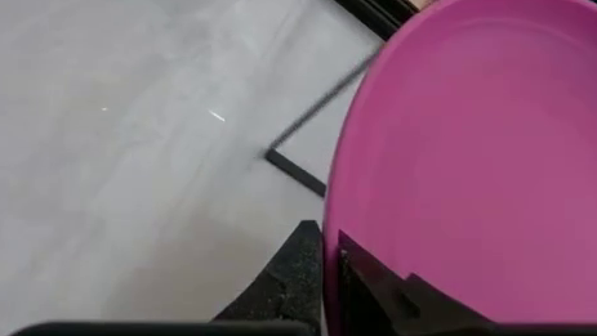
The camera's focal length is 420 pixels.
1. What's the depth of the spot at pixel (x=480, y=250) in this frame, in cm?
15.3 cm
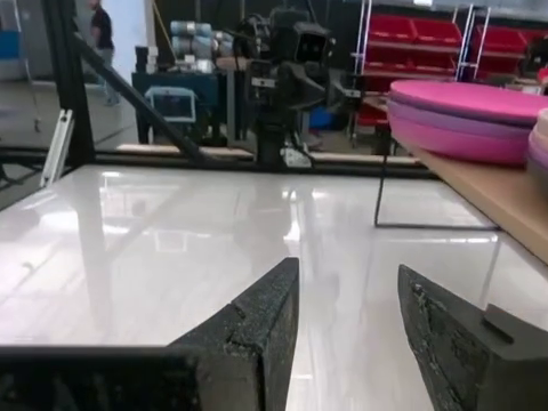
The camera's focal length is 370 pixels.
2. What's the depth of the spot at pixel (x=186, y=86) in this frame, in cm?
268.2 cm
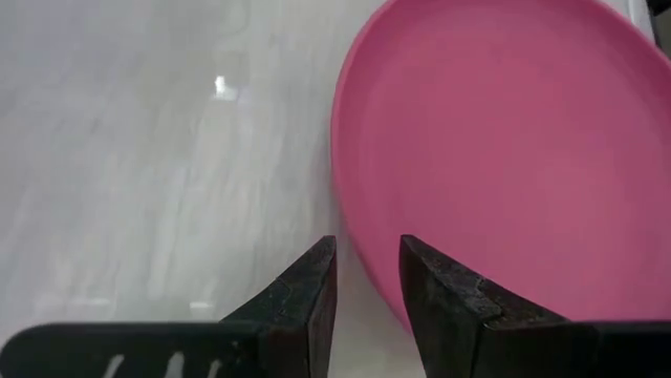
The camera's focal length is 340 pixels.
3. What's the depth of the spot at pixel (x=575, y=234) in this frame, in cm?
15.5 cm
